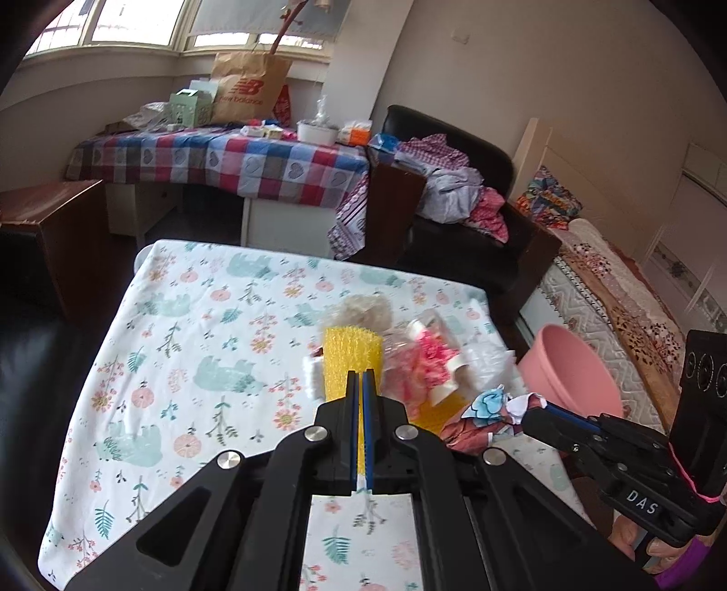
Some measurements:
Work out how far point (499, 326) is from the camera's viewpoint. ~50.0 in.
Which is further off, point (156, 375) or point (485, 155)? Point (485, 155).
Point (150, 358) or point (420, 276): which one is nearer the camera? Point (150, 358).
